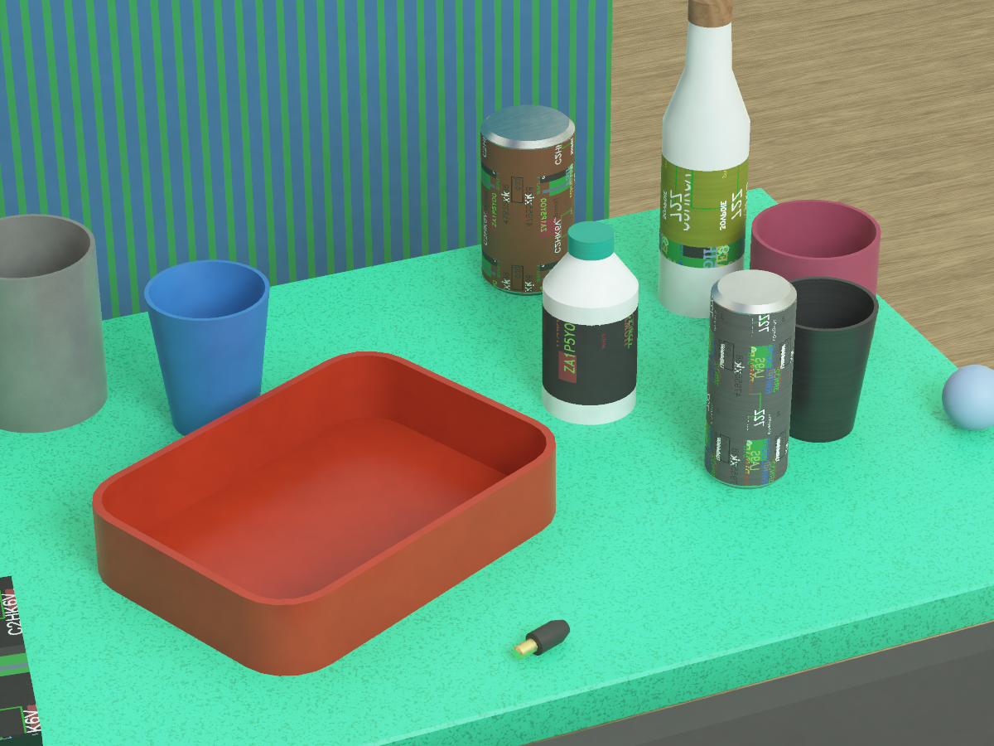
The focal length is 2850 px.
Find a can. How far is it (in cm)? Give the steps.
Location: (525, 196)
Edge pixels: (527, 104), (527, 295)
Apparent size = 295 - 104 = 191 px
Real size: about 13.4 cm
Depth = focal length * real size / apparent size = 2850 * 13.4 / 191 = 199.9 cm
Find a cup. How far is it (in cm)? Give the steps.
Location: (209, 337)
Edge pixels: (200, 260), (233, 409)
Apparent size = sqrt((233 - 200)^2 + (409 - 260)^2) = 153 px
Real size: about 10.2 cm
Depth = focal length * real size / apparent size = 2850 * 10.2 / 153 = 190.0 cm
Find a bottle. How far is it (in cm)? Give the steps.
Location: (590, 331)
Edge pixels: (588, 424), (591, 221)
Apparent size = sqrt((591 - 588)^2 + (424 - 221)^2) = 203 px
Real size: about 13.5 cm
Depth = focal length * real size / apparent size = 2850 * 13.5 / 203 = 189.5 cm
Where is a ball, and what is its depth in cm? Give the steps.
Location: (970, 397)
Edge pixels: (967, 365), (967, 428)
Apparent size = 428 - 365 = 63 px
Real size: about 4.1 cm
Depth = focal length * real size / apparent size = 2850 * 4.1 / 63 = 185.5 cm
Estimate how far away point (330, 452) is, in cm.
184.0
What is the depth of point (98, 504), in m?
1.703
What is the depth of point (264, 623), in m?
1.622
